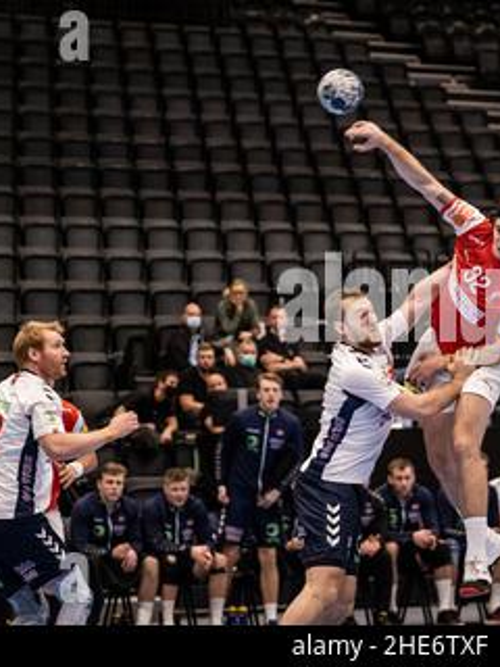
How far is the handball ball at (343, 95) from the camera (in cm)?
768.4
